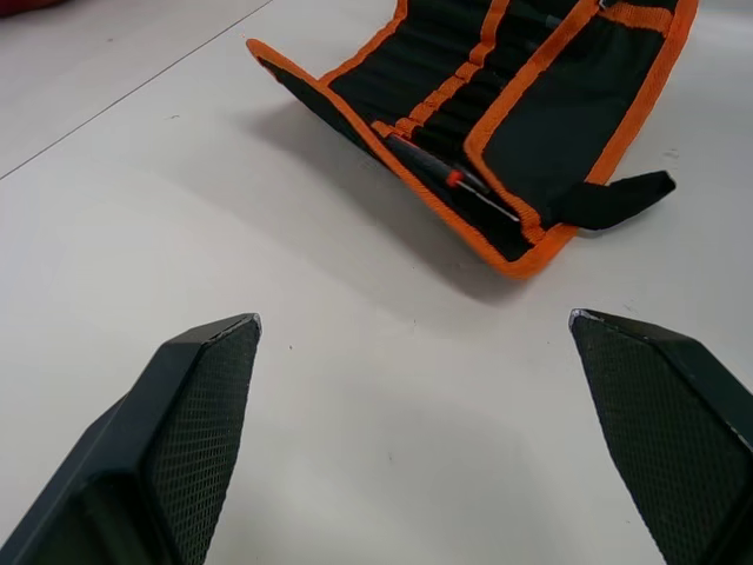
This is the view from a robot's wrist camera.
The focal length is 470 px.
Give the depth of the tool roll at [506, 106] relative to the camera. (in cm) 23.7 cm
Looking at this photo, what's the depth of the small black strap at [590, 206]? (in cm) 20.3 cm
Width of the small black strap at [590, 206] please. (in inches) 0.7 in
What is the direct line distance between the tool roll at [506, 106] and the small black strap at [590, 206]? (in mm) 72 mm
